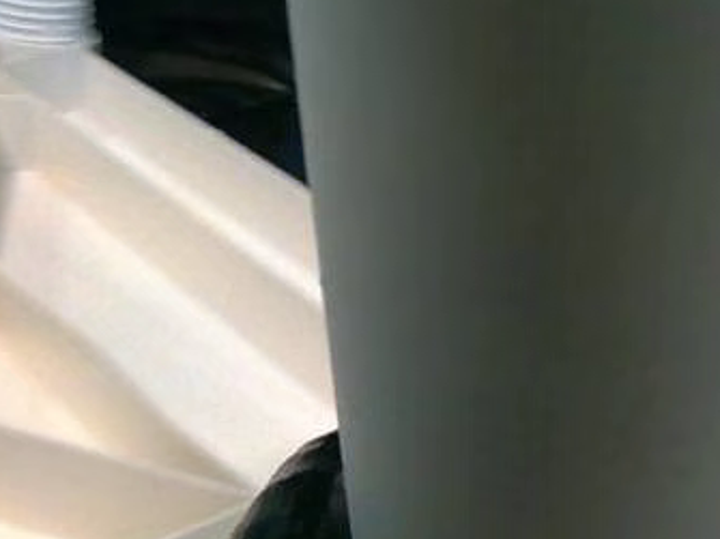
Input: Looking at this photo, what's the depth of the point at (690, 50), in cm?
Output: Maybe 4.4 cm.
Input: Depth reading at the point at (252, 514), in cm?
Output: The depth is 7.3 cm.
Input: Am I right that the point at (637, 503) is closer to the camera than the point at (63, 5), or not? Reply YES or NO.
Output: YES
Input: What distance separates the point at (712, 531) from the camera, in cm?
Output: That's 5.0 cm.
Input: Roughly how far is the point at (690, 50) from the point at (712, 531) in the actual scene, in cm?
Output: Around 2.8 cm, point to point.
